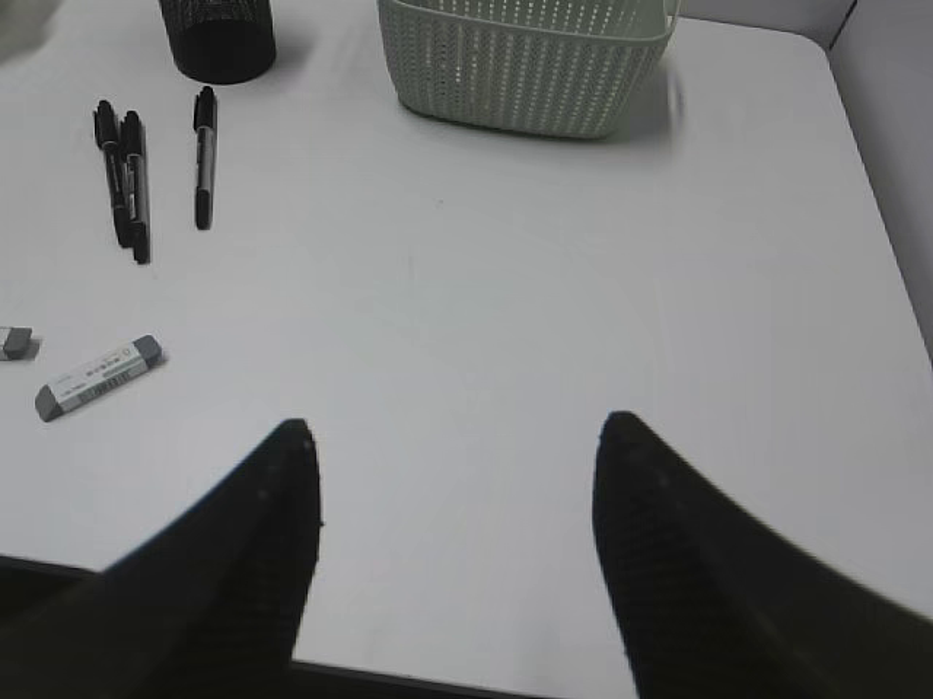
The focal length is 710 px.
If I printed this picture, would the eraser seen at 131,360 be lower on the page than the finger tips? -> No.
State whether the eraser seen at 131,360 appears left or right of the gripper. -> The answer is left.
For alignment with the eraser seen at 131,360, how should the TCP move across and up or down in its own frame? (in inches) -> The gripper should go 6.5 in to the left and 3.8 in down.
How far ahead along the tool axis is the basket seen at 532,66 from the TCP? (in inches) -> Around 15.4 in forward.
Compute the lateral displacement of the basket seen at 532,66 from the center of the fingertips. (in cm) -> Something like 5.3 cm to the right.
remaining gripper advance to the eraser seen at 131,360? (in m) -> It's 0.233 m.
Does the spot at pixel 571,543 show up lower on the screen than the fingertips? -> Yes.
